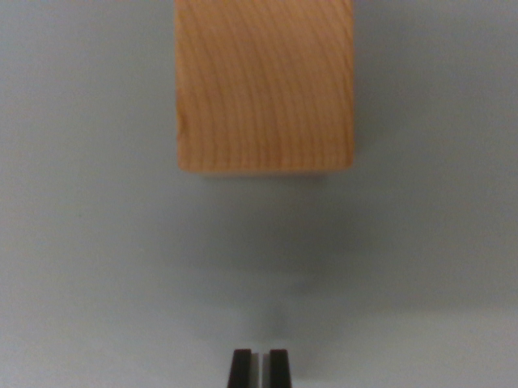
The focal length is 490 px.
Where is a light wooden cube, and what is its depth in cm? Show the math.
Pixel: (265, 65)
Opposite edges: (176, 86), (352, 86)
Span in pixels = 352 - 176 = 176 px
Real span ≈ 4.3 cm
Distance = focal length · real span / span in pixels = 490 · 4.3 / 176 = 12.0 cm
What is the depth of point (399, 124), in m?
0.166
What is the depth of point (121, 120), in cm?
16.4
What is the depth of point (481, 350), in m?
0.167
